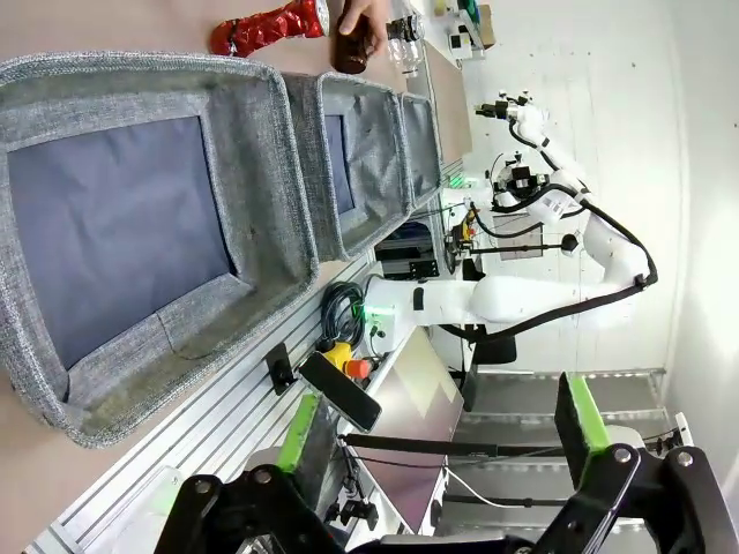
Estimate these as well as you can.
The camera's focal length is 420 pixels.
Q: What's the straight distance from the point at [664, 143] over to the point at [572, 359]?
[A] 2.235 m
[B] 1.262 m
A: A
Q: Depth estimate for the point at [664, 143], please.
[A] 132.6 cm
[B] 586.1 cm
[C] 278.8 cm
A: C
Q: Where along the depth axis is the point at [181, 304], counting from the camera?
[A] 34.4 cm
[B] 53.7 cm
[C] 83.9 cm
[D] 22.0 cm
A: A
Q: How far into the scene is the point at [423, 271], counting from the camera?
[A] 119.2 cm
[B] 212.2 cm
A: B
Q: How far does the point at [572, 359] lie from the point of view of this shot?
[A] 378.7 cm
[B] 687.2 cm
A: A
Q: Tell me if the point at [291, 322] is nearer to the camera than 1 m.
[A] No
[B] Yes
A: B
